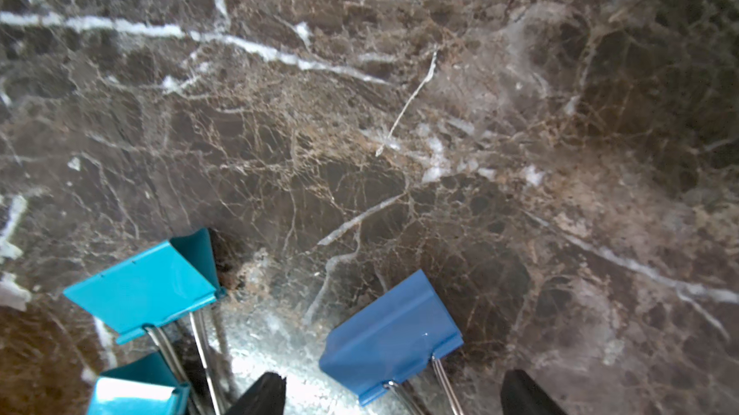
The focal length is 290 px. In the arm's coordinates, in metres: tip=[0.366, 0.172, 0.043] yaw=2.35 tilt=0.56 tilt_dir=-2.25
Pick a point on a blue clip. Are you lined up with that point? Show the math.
Blue clip: pixel (390, 332)
Where the gripper would land: (393, 365)
Gap right in the image ≈ -0.002 m
Gap up in the image ≈ 0.014 m
Image right, in the arm's axes = (cos(yaw), sin(yaw)) = (cos(2.35), sin(2.35)) = (-0.703, 0.711)
Image up, in the arm's axes = (-sin(yaw), cos(yaw)) = (-0.711, -0.703)
Move = gap right × image right + gap up × image up = -0.002 × (-0.703, 0.711) + 0.014 × (-0.711, -0.703) = (-0.009, -0.011) m
New position = tip + move = (0.366, 0.172) + (-0.009, -0.011) = (0.357, 0.161) m
Distance to move = √((-0.009)² + (-0.011)²) = 0.014 m
Lined up (within 0.02 m)? 0.014 < 0.02, so yes
